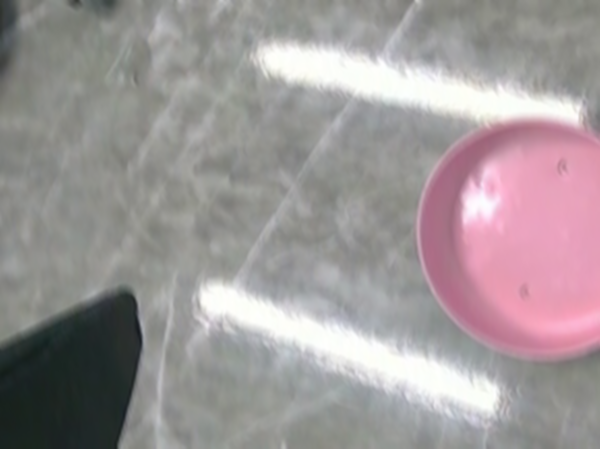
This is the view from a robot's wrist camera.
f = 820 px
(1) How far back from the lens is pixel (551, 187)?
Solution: 375 mm
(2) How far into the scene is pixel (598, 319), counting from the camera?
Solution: 369 mm
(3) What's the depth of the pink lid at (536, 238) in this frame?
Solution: 382 mm
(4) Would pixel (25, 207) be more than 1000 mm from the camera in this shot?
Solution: No
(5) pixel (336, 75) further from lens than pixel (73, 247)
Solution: No
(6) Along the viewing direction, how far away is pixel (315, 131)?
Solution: 459 mm
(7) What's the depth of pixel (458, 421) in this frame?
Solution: 410 mm
